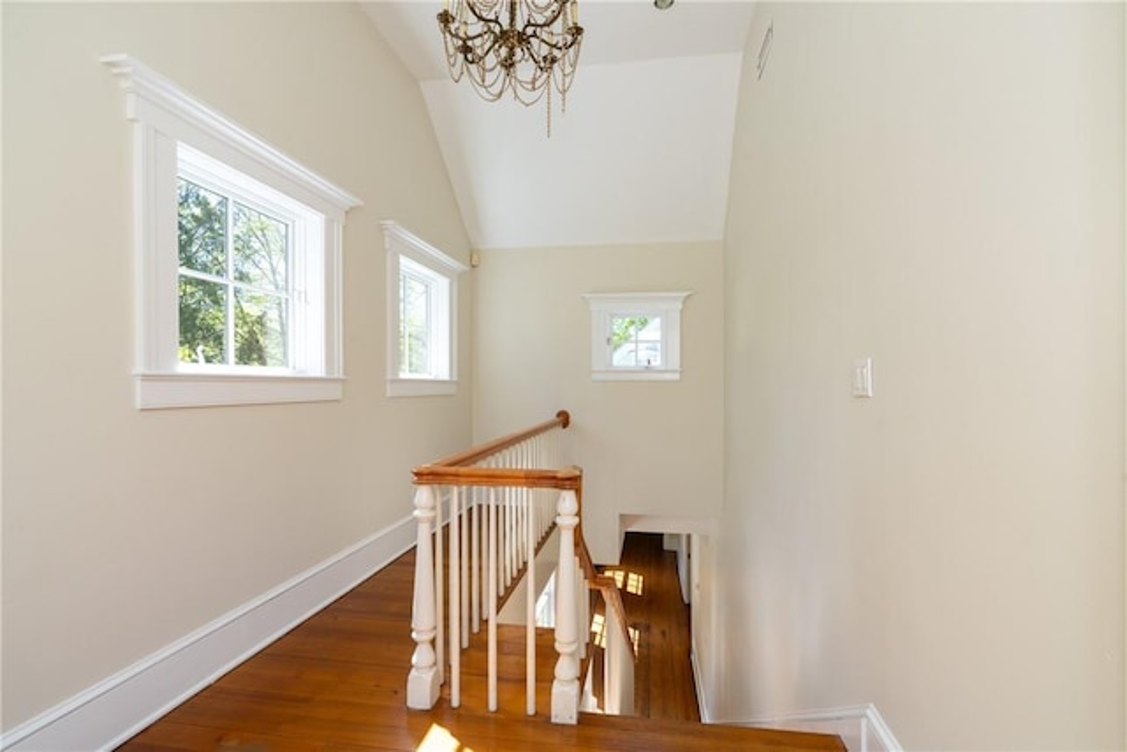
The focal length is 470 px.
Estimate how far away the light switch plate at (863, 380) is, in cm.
146.0
